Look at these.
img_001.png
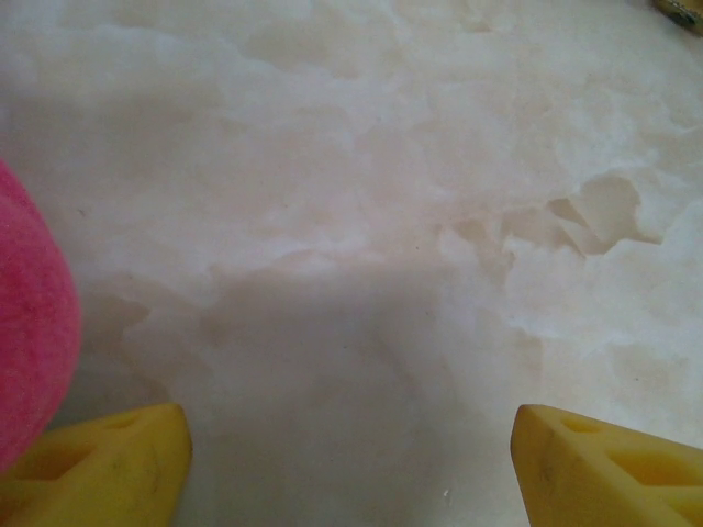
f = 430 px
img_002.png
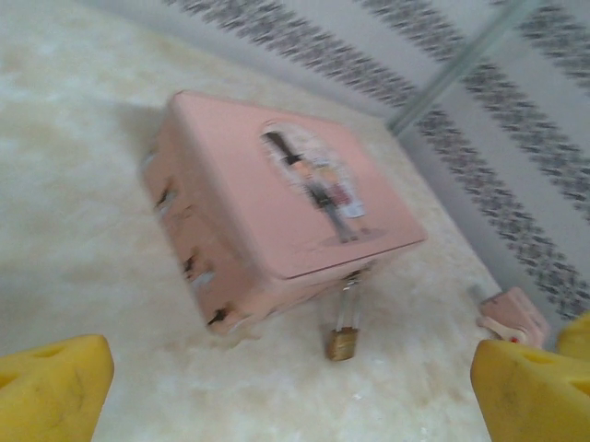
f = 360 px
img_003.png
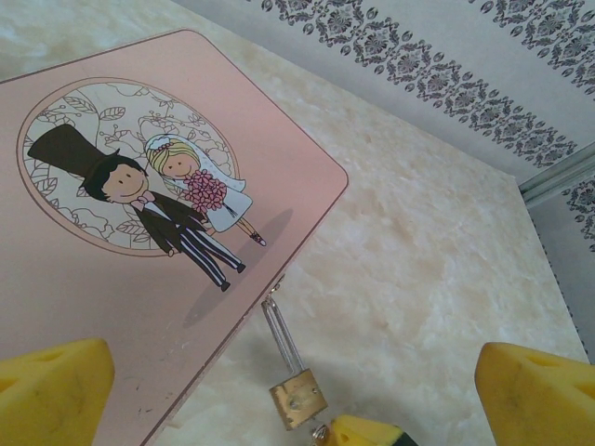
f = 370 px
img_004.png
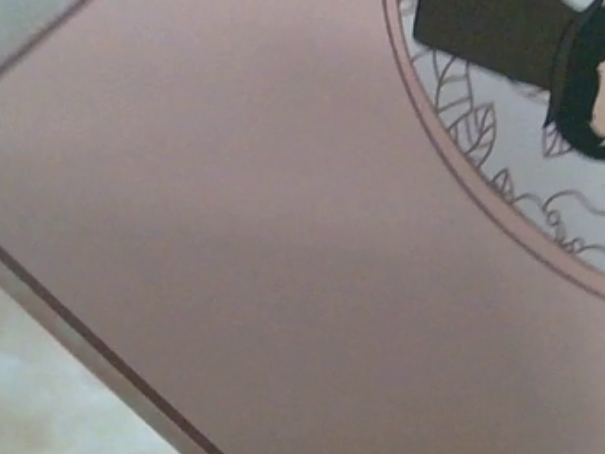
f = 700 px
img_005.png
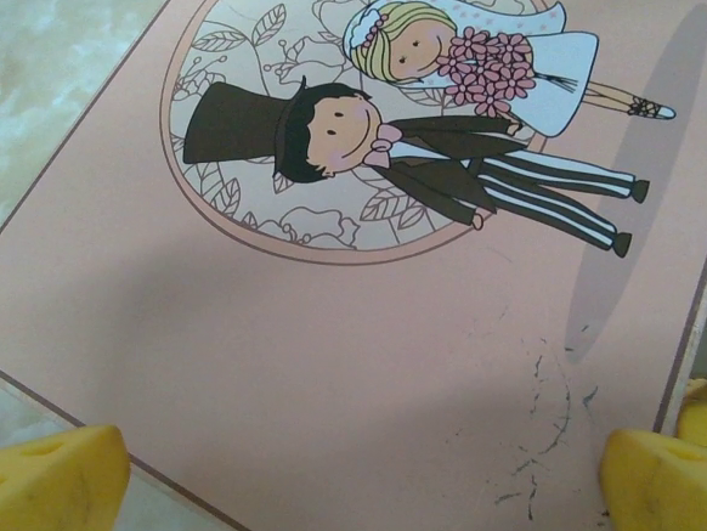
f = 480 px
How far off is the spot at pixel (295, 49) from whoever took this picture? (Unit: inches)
Around 6 inches

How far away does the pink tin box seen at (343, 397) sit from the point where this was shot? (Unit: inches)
Around 4 inches

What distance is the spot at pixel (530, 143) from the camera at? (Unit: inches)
Around 5 inches

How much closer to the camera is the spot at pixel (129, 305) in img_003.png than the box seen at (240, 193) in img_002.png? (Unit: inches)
3 inches

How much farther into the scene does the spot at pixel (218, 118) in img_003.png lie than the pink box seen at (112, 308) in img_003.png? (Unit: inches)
Around 3 inches

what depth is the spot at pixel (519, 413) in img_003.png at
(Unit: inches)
Around 3 inches

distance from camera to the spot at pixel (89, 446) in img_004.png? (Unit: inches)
Around 7 inches

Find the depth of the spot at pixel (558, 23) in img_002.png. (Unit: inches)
Around 27 inches

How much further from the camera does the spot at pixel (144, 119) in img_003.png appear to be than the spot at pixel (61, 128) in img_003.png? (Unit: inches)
Around 1 inch

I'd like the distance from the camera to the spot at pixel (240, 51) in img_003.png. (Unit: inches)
Around 18 inches

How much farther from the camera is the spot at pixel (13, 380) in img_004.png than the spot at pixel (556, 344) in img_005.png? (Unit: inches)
3 inches

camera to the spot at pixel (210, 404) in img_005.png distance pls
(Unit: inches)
Around 4 inches

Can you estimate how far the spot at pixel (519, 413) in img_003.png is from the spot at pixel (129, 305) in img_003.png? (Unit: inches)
Around 6 inches

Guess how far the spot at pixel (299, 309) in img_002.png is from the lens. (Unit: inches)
Around 13 inches

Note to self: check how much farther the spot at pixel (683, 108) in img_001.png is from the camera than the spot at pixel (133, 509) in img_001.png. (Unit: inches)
Around 4 inches

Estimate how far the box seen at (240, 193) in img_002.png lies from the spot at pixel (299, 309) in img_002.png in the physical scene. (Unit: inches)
Around 6 inches

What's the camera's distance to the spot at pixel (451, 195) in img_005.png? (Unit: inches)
Around 5 inches

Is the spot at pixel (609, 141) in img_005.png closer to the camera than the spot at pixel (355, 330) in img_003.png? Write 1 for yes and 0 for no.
1

